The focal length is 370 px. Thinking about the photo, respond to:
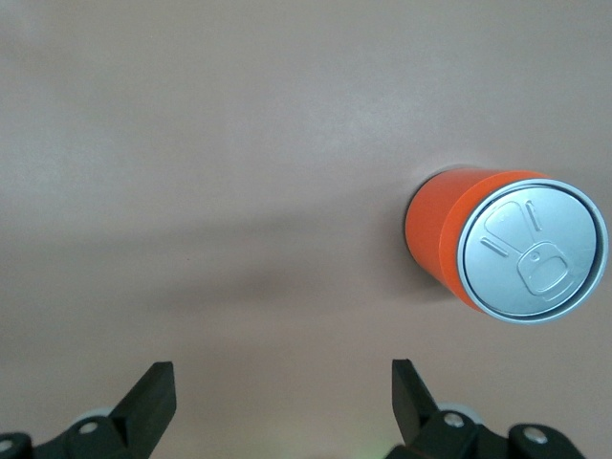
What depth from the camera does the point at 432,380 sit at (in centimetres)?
65.7

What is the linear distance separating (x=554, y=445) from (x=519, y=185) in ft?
1.17

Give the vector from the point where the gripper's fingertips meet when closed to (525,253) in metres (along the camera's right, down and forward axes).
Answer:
(0.250, -0.035, 0.241)

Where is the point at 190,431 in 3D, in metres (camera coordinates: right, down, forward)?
(-0.218, 0.372, 0.680)

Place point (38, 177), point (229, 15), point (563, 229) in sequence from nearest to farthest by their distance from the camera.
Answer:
1. point (563, 229)
2. point (229, 15)
3. point (38, 177)

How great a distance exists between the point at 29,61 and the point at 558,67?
81.3 centimetres

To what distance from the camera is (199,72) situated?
56.7 centimetres

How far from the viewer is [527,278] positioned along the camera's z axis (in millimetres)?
410

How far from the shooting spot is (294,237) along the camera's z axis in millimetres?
612

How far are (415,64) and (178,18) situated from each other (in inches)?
14.40

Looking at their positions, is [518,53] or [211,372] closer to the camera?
[518,53]

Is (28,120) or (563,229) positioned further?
(28,120)

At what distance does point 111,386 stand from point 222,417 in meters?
0.21

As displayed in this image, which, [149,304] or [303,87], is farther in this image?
[149,304]

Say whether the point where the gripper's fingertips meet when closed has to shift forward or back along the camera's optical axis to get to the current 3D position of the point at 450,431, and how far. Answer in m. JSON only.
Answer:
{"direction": "back", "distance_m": 0.062}

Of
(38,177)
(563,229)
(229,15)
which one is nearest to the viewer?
(563,229)

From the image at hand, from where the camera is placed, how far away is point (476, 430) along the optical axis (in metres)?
0.10

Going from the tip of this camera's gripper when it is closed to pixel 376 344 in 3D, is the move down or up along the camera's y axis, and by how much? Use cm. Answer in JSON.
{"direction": "down", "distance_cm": 13.9}

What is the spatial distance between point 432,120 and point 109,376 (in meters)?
0.71

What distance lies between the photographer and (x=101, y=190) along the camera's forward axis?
0.60 metres

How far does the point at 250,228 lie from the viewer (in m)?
0.61

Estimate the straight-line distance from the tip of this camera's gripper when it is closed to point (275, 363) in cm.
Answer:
52.2

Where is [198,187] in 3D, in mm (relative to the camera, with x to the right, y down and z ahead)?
(-178, -70, 599)

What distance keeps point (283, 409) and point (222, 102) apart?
21.30 inches

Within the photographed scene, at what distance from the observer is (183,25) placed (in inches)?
21.85

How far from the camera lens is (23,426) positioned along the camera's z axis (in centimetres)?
68.1

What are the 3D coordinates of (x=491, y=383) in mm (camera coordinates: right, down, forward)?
(328, 274, 656)
